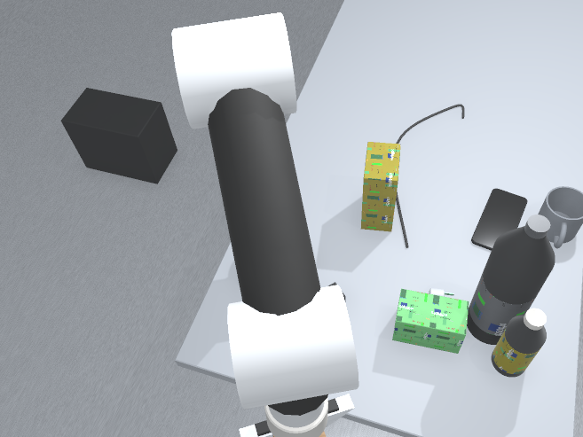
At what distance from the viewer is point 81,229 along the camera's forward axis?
2379 millimetres

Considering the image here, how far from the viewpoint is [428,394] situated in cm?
96.7

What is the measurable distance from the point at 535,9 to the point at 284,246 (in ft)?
4.413

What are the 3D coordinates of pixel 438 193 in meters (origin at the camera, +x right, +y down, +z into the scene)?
(0.312, -0.053, 1.211)

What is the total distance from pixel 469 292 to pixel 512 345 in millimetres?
188

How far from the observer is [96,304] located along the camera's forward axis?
7.108ft

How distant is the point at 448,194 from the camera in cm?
120.8

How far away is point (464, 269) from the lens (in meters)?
1.100

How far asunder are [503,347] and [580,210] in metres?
0.363

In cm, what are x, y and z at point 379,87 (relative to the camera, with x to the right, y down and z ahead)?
(21.7, -32.4, 141.4)

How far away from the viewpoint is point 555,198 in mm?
1126

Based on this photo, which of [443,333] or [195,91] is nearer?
[195,91]

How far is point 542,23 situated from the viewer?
1514mm

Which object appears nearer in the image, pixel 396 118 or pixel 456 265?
pixel 456 265

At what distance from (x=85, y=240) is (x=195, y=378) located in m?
0.783

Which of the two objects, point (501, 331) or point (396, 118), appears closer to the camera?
point (501, 331)

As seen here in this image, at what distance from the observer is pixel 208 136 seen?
2639mm
